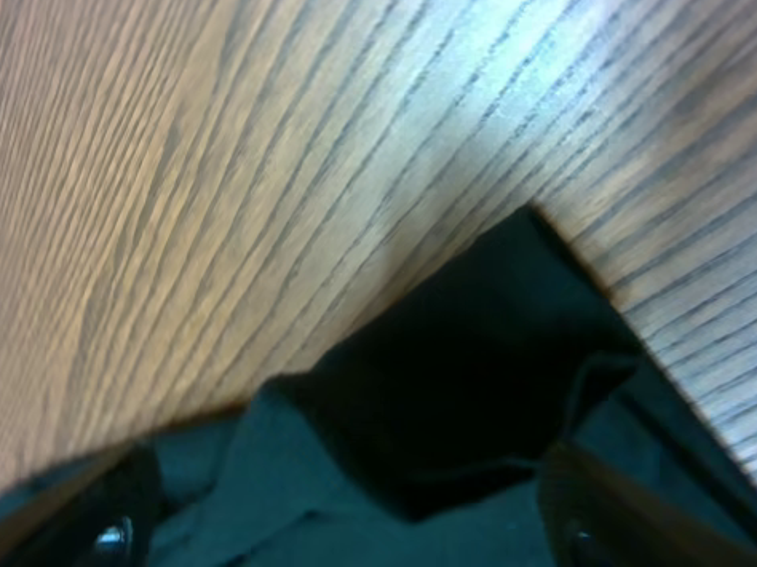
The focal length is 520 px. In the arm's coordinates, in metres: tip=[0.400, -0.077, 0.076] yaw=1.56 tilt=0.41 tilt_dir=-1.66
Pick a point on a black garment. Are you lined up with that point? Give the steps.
Black garment: at (515, 326)
Spot straight below the gripper: (451, 298)
Error right in the picture ≈ 0.020 m
Error up in the picture ≈ -0.006 m
Picture right, in the arm's axes = (cos(yaw), sin(yaw)) = (cos(1.56), sin(1.56)) = (0.011, 1.000)
Picture up, in the arm's axes = (-sin(yaw), cos(yaw)) = (-1.000, 0.011)
Move = error right * picture right + error up * picture up = 0.020 * (0.011, 1.000) + (-0.006) * (-1.000, 0.011) = (0.006, 0.020) m
New position = tip + move = (0.400, -0.077) + (0.006, 0.020) = (0.406, -0.057) m
Length of the move = sqrt(0.006^2 + 0.020^2) = 0.021 m
Lined up (within 0.02 m)? 0.021 >= 0.02, so no
